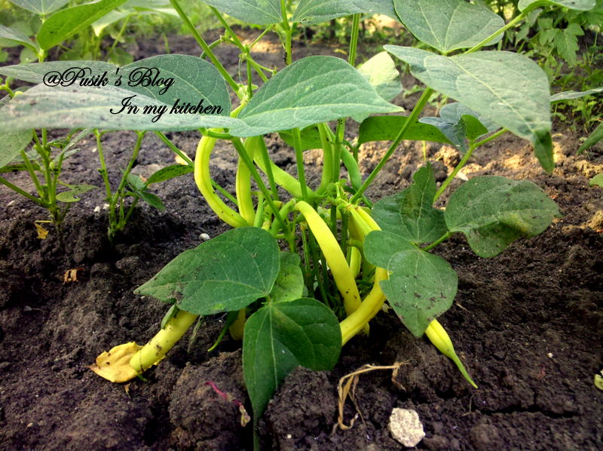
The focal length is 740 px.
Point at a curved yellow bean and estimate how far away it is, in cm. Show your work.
Pixel: (332, 256)
Edges: (303, 200), (357, 308)
Size in pixels = √((357 − 303)² + (308 − 200)²) = 121 px
Physical size ≈ 9.1 cm
Distance from the camera = focal length × physical size / size in pixels = 740 × 9.1 / 121 = 55.7 cm
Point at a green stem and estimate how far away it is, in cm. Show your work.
Pixel: (395, 142)
Edges: (353, 202), (431, 89)
Size in pixels = √((431 − 353)² + (202 − 89)²) = 137 px
Physical size ≈ 9.7 cm
Distance from the camera = focal length × physical size / size in pixels = 740 × 9.7 / 137 = 52.4 cm
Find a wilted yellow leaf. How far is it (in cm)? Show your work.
Pixel: (117, 363)
Edges: (98, 374), (142, 346)
Size in pixels = √((142 − 98)² + (374 − 346)²) = 52 px
Physical size ≈ 4.2 cm
Distance from the camera = focal length × physical size / size in pixels = 740 × 4.2 / 52 = 59.8 cm
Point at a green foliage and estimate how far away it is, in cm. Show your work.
Pixel: (491, 89)
Edges: (387, 45), (549, 121)
Size in pixels = √((549 − 387)² + (121 − 45)²) = 179 px
Physical size ≈ 10.9 cm
Distance from the camera = focal length × physical size / size in pixels = 740 × 10.9 / 179 = 45.1 cm
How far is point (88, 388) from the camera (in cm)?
58.2
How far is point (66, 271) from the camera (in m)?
0.717
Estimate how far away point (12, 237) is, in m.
0.753
